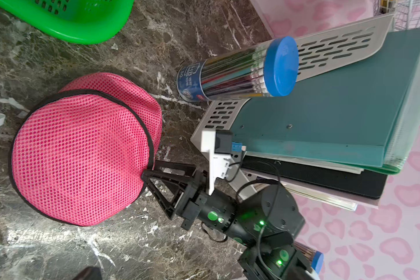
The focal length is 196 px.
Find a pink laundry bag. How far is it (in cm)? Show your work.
Position in the image: (83, 150)
Edges: (51, 217), (123, 77)
Size in the image = √((123 - 51)² + (217 - 77)²) = 157 px
Physical size ≈ 21.0 cm
Distance = focal length × physical size / size in the image = 196 × 21.0 / 157 = 26.2 cm
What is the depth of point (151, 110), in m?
0.320
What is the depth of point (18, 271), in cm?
27.5
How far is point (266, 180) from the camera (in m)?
0.373
